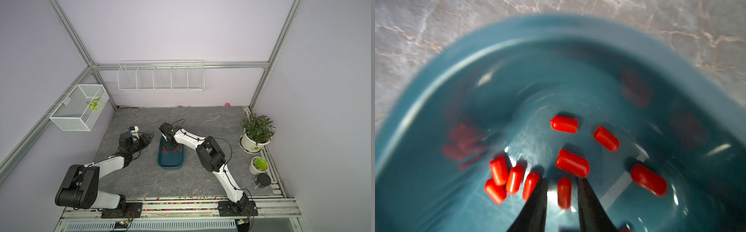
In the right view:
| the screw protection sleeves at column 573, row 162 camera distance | 0.09 meters |
